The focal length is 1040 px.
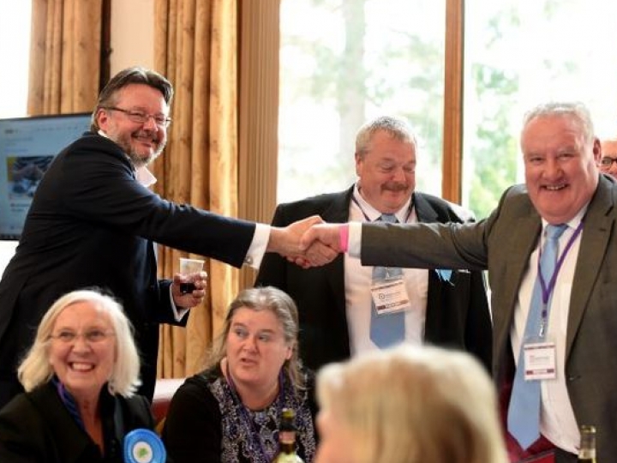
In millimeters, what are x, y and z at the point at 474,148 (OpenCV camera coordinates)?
(872, -435, 5468)

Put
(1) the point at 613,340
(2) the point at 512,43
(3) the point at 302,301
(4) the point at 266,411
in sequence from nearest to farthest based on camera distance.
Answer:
(1) the point at 613,340 → (4) the point at 266,411 → (3) the point at 302,301 → (2) the point at 512,43

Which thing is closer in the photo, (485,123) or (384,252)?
(384,252)

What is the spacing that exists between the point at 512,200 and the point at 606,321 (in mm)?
534

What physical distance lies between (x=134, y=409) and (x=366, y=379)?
1.87m

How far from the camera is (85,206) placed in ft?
11.0

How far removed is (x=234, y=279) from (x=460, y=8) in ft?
6.52

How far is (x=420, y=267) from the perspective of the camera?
326 cm

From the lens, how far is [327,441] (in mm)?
1222

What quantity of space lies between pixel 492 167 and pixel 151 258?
2373 millimetres

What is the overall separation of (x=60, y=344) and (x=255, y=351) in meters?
0.63

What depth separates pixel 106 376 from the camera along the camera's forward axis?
9.45 ft

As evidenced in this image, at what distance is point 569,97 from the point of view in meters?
5.10

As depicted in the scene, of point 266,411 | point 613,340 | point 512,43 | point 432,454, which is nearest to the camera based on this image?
point 432,454

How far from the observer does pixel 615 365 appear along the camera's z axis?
8.55 feet

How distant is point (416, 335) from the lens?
144 inches

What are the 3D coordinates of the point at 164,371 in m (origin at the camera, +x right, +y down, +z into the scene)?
(-0.87, 0.84, 6.22)

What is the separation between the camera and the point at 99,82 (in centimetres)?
679

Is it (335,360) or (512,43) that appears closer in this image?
(335,360)

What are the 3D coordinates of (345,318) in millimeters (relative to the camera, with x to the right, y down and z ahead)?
(130, 303, 3620)

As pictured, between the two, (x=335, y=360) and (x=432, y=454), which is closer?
(x=432, y=454)

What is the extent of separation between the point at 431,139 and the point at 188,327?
1.78 m

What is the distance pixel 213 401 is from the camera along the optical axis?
10.2 feet
